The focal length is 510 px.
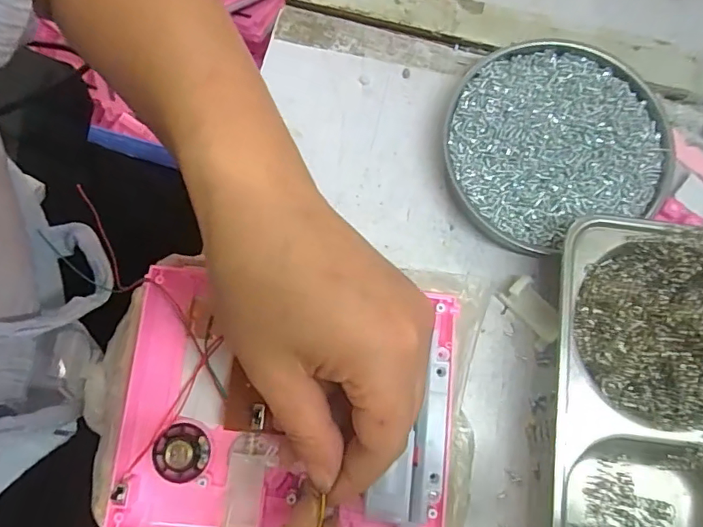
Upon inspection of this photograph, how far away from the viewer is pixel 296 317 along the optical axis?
170mm

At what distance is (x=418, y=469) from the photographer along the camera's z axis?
0.814 feet

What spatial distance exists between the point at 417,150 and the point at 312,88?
80mm

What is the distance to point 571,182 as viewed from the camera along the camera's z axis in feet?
1.02

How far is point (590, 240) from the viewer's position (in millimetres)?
276

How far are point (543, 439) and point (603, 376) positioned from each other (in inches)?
2.08

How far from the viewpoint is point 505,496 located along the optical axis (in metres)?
0.29

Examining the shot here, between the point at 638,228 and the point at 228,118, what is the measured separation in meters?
0.22

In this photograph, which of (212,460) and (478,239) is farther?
(478,239)

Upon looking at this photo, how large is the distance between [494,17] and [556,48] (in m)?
0.05

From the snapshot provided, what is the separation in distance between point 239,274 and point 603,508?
0.819 feet

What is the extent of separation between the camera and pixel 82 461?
1.233 ft

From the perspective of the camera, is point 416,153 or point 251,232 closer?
point 251,232

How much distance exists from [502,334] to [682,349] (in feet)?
0.30

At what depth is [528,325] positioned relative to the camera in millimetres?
309

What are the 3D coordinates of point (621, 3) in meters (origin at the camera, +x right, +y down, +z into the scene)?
(0.182, -0.176, 0.345)

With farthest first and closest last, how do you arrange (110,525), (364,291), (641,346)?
1. (641,346)
2. (110,525)
3. (364,291)

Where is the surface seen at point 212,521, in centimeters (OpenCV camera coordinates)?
(-6.9, 12.8, 25.4)

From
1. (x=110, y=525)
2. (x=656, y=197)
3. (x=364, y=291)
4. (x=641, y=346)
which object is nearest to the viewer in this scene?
(x=364, y=291)

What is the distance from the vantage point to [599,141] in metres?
0.31

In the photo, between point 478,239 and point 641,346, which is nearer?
point 641,346

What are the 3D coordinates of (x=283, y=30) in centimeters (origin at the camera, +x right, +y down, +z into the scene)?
(-4.7, -15.9, 34.8)

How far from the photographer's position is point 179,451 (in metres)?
0.25
